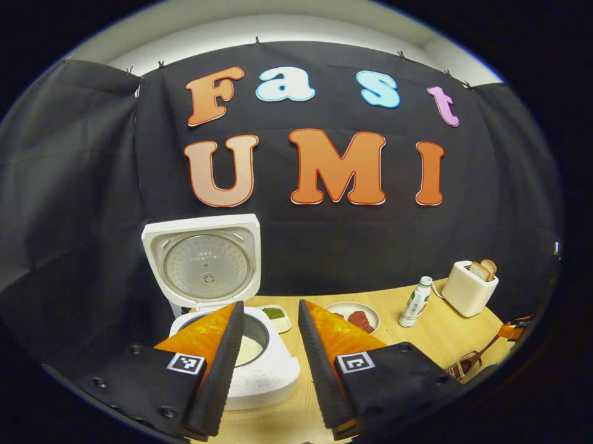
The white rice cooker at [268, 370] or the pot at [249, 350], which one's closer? the white rice cooker
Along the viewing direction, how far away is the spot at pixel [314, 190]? 70.1 cm
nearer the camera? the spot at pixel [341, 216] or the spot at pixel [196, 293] the spot at pixel [196, 293]
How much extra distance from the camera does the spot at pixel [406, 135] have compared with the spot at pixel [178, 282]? 24.7 cm
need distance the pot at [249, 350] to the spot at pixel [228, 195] 64.0 cm
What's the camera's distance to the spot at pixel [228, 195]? 75.8 cm
